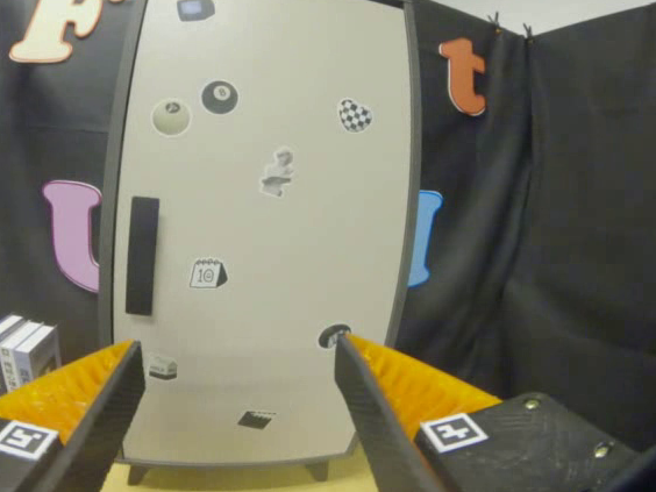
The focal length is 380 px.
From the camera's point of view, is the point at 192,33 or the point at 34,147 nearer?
the point at 192,33

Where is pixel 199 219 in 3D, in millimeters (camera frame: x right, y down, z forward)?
(-137, -31, 391)

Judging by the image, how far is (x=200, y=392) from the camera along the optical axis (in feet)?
1.47

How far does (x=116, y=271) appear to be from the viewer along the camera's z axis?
1.222 ft

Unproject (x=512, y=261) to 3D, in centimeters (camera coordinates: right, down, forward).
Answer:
(61.7, 7.6, 116.7)

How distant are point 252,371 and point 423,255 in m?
0.71

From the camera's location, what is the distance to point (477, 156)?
105.7 centimetres

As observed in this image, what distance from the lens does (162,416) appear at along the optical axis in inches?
17.43

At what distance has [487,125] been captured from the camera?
1.05 meters

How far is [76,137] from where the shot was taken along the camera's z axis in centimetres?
67.7

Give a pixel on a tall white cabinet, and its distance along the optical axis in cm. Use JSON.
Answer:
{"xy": [263, 215], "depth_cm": 41.4}

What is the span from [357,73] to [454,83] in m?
0.71

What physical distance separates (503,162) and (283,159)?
0.92 metres

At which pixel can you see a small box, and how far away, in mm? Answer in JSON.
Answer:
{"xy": [19, 353], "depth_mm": 489}

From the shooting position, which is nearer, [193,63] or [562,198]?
[193,63]

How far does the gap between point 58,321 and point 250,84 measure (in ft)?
2.57

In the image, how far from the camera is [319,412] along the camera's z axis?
52.2 cm

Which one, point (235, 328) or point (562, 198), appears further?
point (562, 198)

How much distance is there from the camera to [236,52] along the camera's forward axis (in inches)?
14.64

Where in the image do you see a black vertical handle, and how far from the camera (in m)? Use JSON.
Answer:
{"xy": [141, 255], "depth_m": 0.355}
